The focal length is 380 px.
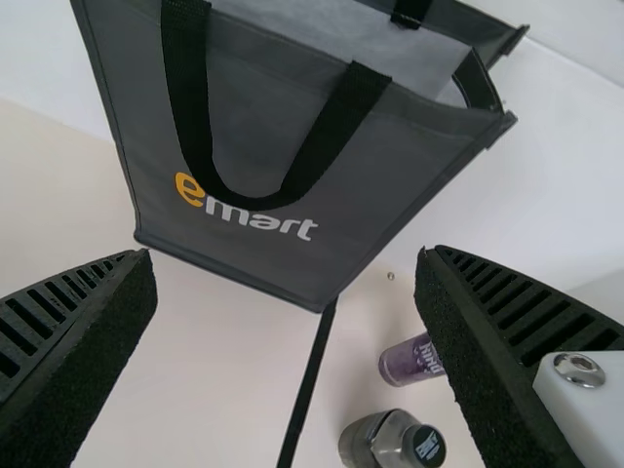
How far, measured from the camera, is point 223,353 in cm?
50.7

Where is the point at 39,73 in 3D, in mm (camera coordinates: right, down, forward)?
(-373, -218, 517)

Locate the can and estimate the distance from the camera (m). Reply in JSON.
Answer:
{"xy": [409, 362], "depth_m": 0.491}

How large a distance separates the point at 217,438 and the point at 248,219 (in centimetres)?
27.3

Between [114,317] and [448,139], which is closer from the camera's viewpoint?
[114,317]

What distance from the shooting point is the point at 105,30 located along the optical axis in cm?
26.3

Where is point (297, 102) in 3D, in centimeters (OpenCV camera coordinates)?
(-1.0, -8.6, 25.2)

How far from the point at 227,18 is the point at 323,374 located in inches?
17.95

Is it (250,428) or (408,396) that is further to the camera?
(408,396)

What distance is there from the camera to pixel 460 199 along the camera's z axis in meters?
0.49

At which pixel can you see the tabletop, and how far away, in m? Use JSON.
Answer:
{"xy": [214, 370], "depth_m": 0.494}

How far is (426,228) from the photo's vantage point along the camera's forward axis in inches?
21.78

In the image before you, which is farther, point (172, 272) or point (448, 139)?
point (172, 272)

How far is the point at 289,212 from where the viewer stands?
14.59 inches

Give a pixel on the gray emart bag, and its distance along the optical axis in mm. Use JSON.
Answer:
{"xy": [263, 146], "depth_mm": 293}

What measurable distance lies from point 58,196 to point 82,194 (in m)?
0.03

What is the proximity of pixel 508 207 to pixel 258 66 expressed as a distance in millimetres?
375

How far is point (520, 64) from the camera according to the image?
13.45 inches

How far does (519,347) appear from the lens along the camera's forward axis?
72mm

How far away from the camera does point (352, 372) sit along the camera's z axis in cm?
54.9
